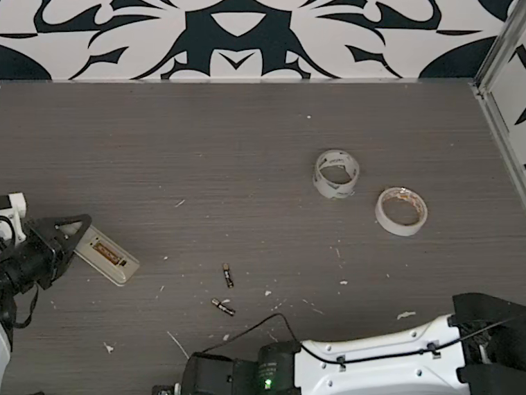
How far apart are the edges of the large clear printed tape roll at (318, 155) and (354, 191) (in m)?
0.10
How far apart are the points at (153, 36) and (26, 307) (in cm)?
65.7
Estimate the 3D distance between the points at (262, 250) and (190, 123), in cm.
37.5
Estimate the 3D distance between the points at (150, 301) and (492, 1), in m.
0.93
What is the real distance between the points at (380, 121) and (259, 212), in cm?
39.5
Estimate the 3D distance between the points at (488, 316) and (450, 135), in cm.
77.6
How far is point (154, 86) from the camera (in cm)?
122.7
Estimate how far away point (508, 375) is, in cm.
43.0
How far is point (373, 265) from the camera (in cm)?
95.0
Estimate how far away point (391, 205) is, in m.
1.02
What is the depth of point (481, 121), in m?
1.20
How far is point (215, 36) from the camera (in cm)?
117.9
